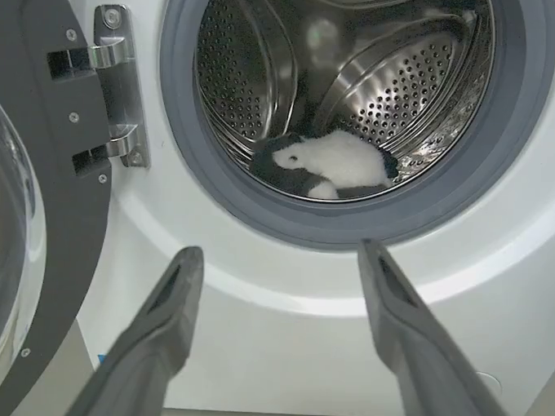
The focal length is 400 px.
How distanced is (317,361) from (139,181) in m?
0.307

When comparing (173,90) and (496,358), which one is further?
(496,358)

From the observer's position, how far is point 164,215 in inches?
16.63

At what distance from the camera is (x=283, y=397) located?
0.540 m

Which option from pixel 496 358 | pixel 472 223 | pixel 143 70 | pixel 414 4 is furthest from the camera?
pixel 414 4

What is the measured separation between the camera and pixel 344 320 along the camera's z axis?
0.460m

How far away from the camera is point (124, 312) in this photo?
18.12 inches

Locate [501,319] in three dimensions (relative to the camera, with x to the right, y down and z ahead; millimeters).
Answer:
(257, 129, 452)

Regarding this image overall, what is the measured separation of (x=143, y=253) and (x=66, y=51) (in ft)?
0.690

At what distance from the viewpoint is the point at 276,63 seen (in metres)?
0.683

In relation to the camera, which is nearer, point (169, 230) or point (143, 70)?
point (143, 70)

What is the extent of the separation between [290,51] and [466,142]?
35.8 cm

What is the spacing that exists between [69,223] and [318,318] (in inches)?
11.14

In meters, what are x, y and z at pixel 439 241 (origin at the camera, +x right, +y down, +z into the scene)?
(0.173, 0.036, 0.426)

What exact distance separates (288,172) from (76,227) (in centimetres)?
30.2

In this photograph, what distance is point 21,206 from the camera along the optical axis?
207 mm

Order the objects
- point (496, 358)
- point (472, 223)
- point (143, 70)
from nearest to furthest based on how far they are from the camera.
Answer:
point (143, 70)
point (472, 223)
point (496, 358)

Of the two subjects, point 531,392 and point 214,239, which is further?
point 531,392

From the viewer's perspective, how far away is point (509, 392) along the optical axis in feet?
1.703

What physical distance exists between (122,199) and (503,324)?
446mm

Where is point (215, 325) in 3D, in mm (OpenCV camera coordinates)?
(-76, 141, 471)

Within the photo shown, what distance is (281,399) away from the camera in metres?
0.542

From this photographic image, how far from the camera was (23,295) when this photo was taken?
0.735 ft
